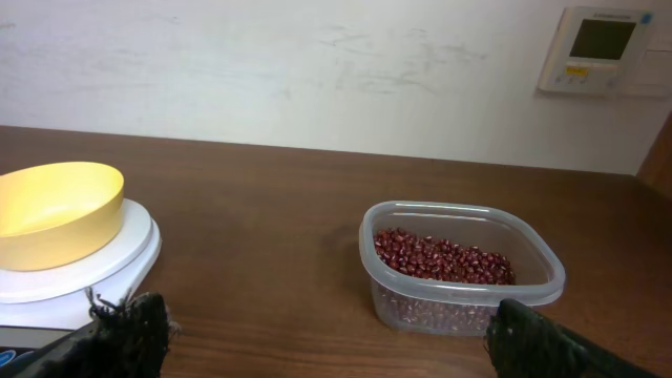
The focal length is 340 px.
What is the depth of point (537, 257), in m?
0.29
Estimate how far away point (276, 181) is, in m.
0.52
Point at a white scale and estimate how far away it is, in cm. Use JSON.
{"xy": [43, 297], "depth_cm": 26.2}
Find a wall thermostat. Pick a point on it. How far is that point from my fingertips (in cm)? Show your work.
Where the fingertips would meet: at (332, 313), depth ≈ 9.5 cm
Wall thermostat: at (599, 46), depth ≈ 52.5 cm
Ahead = object depth - fingertip depth = 52.5 - 9.5 = 43.0 cm
Right of the fingertips ≈ 41.4 cm
Down from the fingertips ≈ -25.5 cm
Straight-line distance = √(ahead² + right² + down²) = √(43.0² + 41.4² + (-25.5)²) = 64.9 cm
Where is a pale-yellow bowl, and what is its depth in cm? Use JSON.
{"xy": [61, 197], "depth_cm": 33.1}
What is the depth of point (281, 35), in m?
0.54
